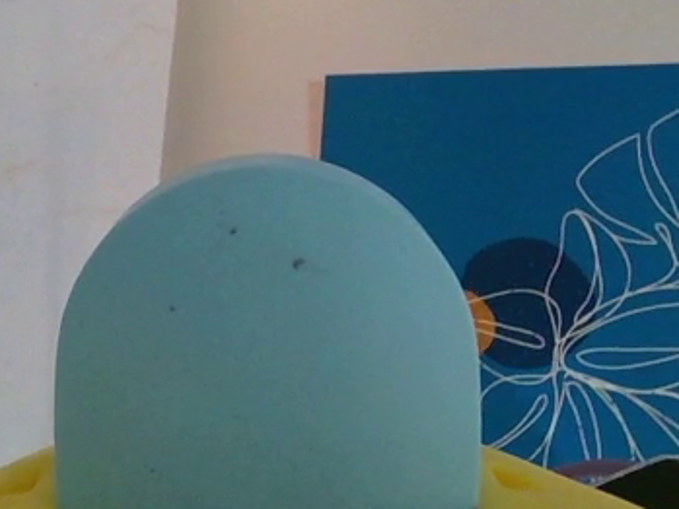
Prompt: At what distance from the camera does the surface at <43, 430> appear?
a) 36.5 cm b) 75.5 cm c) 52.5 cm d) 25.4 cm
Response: c)

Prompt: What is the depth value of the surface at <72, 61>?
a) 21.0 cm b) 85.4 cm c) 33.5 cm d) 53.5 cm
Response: d)

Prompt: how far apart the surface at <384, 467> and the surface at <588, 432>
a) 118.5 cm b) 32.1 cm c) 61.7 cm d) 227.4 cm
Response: c)

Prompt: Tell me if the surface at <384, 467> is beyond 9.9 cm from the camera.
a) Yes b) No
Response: b)

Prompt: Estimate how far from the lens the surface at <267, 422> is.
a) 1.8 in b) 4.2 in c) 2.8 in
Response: c)

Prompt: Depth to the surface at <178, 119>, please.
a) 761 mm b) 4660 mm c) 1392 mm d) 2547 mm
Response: a)

